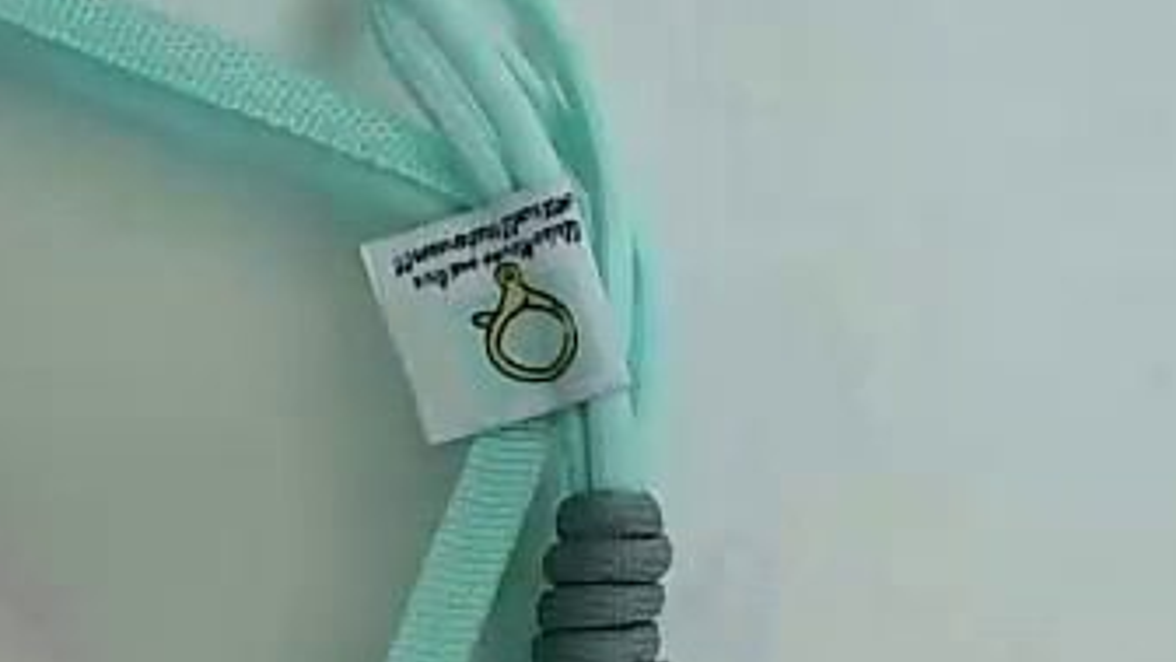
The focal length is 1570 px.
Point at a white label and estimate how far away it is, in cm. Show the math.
Location: (495, 299)
Endpoints: (397, 348), (600, 281)
Size in the image = √((600 − 397)² + (348 − 281)²) = 214 px
True size ≈ 3.0 cm
Distance = focal length × true size ÷ size in the image = 1570 × 3.0 ÷ 214 = 22.0 cm
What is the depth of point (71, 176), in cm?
22.9
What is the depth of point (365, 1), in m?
0.241
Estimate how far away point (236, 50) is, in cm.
22.6
